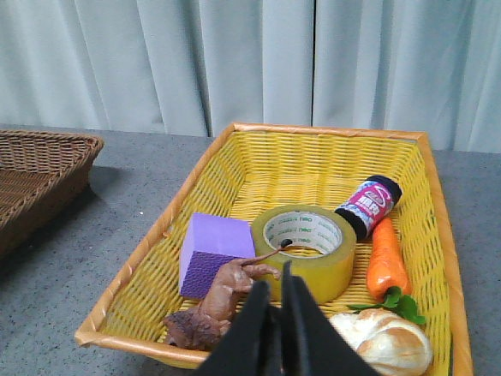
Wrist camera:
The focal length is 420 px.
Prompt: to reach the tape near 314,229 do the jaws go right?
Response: Yes

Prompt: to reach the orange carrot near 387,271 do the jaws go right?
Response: Yes

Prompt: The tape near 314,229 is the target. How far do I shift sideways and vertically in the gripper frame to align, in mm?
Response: Right by 43 mm / down by 129 mm

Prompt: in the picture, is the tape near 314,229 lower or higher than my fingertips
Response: Higher

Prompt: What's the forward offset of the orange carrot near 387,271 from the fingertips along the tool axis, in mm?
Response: ~249 mm

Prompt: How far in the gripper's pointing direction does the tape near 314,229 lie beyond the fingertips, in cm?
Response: ~33.0 cm

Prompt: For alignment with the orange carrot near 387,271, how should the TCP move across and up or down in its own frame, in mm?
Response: Right by 104 mm / down by 135 mm

